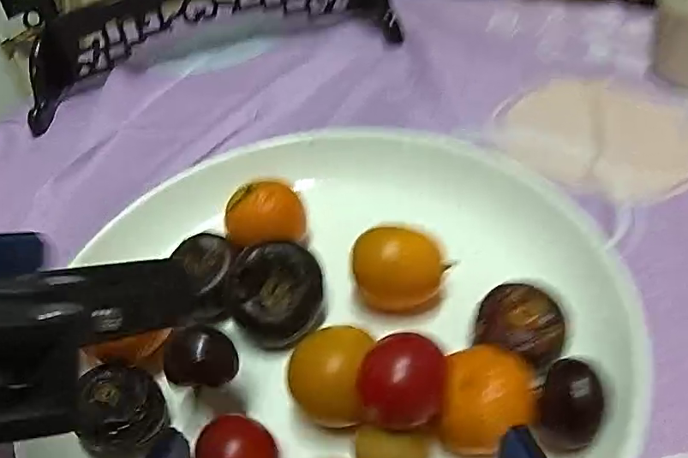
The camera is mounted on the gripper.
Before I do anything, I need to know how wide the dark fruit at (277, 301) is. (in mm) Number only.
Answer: 40
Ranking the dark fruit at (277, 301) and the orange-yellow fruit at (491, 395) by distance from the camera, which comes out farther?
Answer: dark fruit
